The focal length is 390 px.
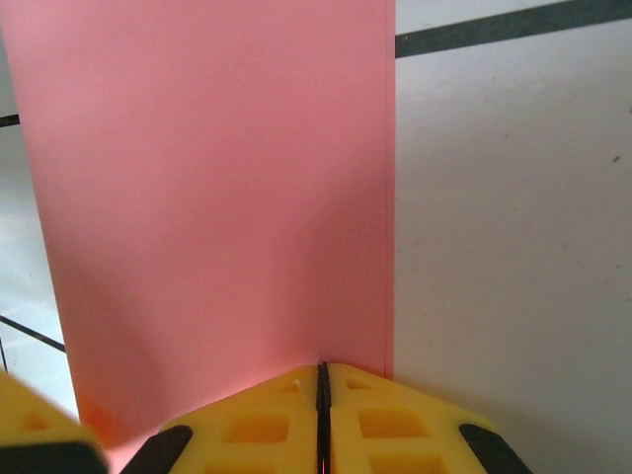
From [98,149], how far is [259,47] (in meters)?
0.071

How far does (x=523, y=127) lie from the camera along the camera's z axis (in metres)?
0.062

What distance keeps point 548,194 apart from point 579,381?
0.105ft

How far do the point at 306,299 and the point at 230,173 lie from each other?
0.118ft

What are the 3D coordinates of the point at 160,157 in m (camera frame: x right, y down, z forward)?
(-0.043, -0.023, 0.109)

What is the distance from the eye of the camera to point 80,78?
0.392 ft

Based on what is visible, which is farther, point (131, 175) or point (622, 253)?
point (131, 175)

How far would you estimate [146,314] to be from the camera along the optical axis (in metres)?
0.128

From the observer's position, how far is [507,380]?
0.071m

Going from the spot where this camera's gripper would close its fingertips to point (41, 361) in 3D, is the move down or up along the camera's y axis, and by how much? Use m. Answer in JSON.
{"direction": "down", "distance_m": 0.026}

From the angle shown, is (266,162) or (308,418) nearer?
(308,418)

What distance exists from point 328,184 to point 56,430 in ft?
0.266

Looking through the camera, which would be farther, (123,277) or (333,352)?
(123,277)

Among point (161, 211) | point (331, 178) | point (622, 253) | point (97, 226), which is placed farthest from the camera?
point (97, 226)

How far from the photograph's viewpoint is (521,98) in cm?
6.1

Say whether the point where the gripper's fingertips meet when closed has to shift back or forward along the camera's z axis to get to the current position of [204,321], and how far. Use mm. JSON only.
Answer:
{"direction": "forward", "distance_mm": 19}

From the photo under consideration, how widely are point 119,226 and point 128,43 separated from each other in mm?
55

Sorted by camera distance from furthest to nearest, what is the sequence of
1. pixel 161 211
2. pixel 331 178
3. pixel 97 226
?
1. pixel 97 226
2. pixel 161 211
3. pixel 331 178

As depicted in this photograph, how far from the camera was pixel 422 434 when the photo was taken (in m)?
0.063

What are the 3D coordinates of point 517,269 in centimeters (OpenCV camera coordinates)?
(3.5, 0.5, 6.7)

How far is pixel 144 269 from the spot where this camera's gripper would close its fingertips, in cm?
6.9

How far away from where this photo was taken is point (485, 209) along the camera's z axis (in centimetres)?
6.8

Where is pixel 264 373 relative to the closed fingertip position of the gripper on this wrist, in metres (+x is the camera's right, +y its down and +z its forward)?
(-0.016, 0.001, 0.011)

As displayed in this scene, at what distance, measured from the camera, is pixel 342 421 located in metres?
0.065

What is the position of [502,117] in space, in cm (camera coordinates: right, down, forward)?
(3.1, -2.0, 6.3)

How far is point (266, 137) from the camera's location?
0.289ft

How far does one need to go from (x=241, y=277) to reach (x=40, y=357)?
157mm
